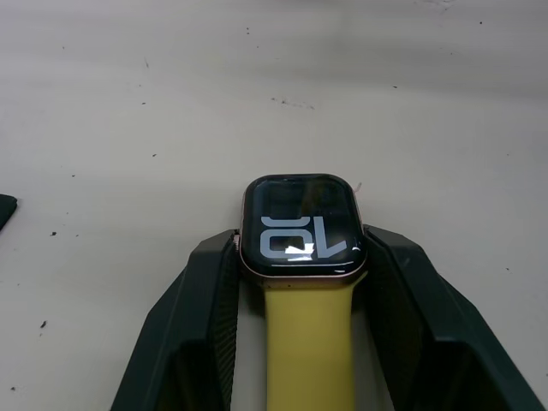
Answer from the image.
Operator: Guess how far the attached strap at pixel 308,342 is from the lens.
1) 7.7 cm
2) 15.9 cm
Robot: 1
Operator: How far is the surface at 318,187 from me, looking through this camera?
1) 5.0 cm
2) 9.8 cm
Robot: 2
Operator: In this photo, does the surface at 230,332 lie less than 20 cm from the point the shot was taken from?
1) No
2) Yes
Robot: 2
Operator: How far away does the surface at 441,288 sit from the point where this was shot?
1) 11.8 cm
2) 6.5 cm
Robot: 2
